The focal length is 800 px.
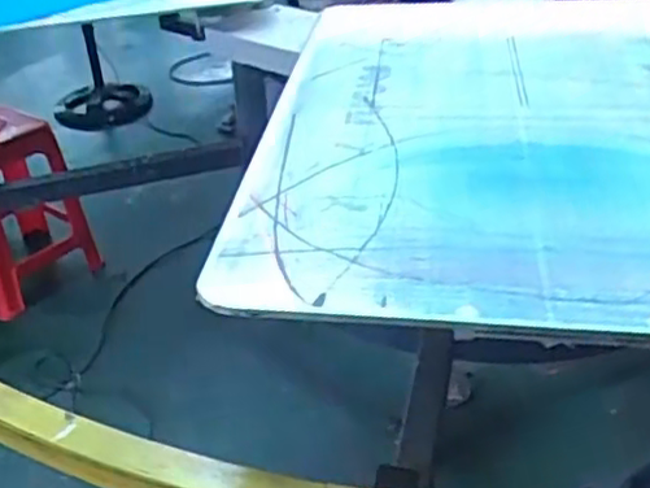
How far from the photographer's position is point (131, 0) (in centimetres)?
147.4

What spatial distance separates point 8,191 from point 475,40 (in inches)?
44.00

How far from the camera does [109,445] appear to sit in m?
0.718

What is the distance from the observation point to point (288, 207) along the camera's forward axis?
79.3 centimetres

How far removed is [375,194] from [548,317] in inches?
9.38

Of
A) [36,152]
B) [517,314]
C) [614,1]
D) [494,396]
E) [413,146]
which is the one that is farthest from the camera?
[36,152]

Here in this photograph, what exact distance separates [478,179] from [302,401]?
95.8cm

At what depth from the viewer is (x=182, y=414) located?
5.892 feet

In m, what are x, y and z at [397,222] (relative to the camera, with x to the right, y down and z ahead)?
(0.068, -0.020, 0.768)

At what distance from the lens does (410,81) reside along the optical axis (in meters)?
1.064

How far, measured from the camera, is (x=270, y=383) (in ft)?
5.663

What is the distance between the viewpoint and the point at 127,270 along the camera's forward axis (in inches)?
86.72

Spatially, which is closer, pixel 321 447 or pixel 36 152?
pixel 321 447

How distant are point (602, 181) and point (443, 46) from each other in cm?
42.6

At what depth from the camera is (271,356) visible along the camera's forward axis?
1725mm

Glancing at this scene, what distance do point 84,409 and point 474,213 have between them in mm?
1270

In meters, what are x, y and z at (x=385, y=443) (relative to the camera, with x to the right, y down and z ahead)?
(0.128, 0.423, 1.714)

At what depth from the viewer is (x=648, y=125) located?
91.3 cm

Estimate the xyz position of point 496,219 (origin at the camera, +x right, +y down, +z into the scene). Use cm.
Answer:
(15.9, -2.2, 76.4)

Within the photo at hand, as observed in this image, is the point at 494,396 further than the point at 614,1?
Yes

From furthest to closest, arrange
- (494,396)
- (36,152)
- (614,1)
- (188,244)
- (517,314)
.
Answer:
(188,244) → (36,152) → (494,396) → (614,1) → (517,314)

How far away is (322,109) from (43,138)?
125.2cm
